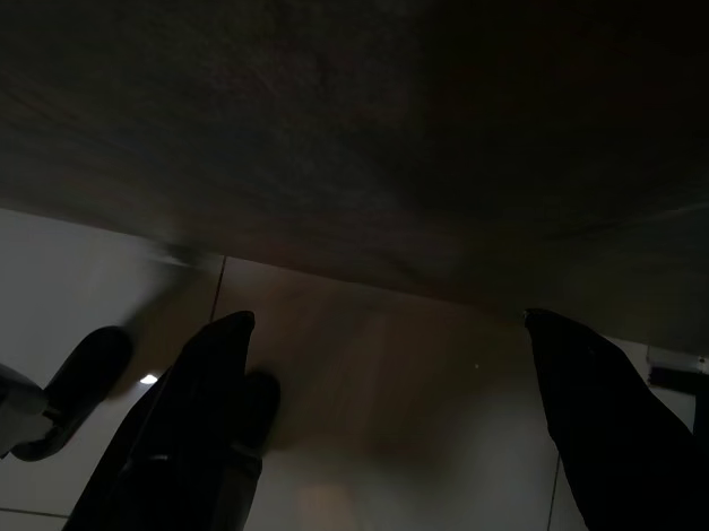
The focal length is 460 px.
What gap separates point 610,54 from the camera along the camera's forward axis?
8.2cm

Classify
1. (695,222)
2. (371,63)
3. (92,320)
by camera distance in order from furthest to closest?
(92,320) → (695,222) → (371,63)

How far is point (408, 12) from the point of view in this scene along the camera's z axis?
0.082 m

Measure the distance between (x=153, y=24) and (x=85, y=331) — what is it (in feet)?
2.108

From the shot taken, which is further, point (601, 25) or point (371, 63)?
point (371, 63)

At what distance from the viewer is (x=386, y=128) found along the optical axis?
0.412 ft

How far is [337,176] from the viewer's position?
0.552 ft

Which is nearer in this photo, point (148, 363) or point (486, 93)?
point (486, 93)

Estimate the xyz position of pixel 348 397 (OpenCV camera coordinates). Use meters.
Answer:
(-0.008, 0.190, 0.670)

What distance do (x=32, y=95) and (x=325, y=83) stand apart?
0.081 meters

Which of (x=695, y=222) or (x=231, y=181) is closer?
(x=695, y=222)

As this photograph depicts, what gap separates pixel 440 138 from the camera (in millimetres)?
127

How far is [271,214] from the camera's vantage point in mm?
248

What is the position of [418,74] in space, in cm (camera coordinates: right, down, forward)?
(1.4, -4.3, 10.1)

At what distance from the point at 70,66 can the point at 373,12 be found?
0.335ft

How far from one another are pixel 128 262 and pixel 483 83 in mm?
639

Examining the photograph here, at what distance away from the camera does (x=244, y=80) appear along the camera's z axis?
0.118 metres

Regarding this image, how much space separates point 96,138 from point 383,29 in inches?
4.14

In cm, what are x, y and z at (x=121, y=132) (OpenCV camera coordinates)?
(-6.8, -3.9, 13.3)

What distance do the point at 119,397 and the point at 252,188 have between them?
0.556 meters

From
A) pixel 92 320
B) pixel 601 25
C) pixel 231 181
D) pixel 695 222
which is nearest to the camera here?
pixel 601 25

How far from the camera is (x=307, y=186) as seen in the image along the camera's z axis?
18.8 centimetres

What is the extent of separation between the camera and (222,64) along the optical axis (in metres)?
0.113
